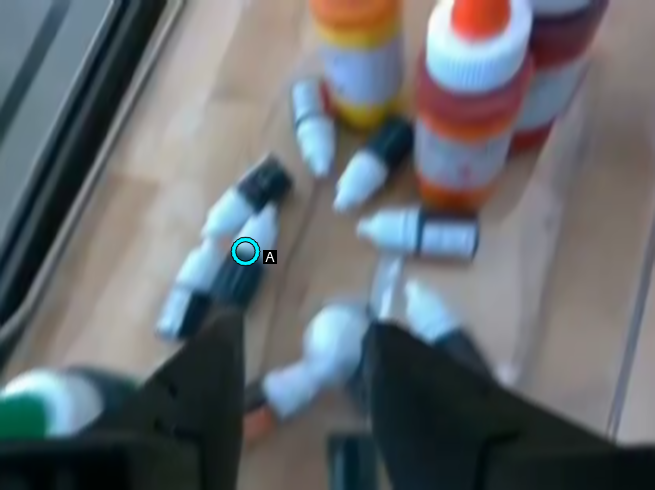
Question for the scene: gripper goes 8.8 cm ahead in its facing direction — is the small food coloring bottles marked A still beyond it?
Yes.
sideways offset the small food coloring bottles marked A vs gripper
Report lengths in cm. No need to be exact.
It comes to 2 cm left.
